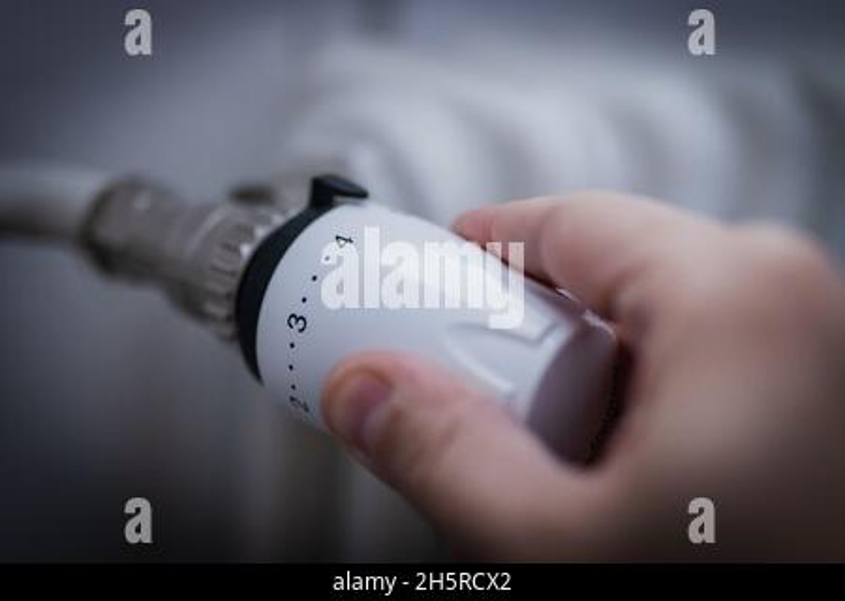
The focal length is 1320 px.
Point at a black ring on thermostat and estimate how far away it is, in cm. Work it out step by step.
Location: (275, 256)
Edge pixels: (239, 342), (333, 175)
Span in the image = sqrt((333 - 239)^2 + (342 - 175)^2) = 192 px
Physical span ≈ 4.4 cm
Depth = focal length * physical span / span in the image = 1320 * 4.4 / 192 = 30.3 cm
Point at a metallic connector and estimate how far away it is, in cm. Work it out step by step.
Location: (183, 243)
Edge pixels: (85, 226), (250, 256)
Span in the image = sqrt((250 - 85)^2 + (256 - 226)^2) = 168 px
Physical span ≈ 4.7 cm
Depth = focal length * physical span / span in the image = 1320 * 4.7 / 168 = 36.9 cm
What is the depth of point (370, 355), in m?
0.272
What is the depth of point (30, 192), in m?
0.435
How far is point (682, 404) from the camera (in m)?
0.238
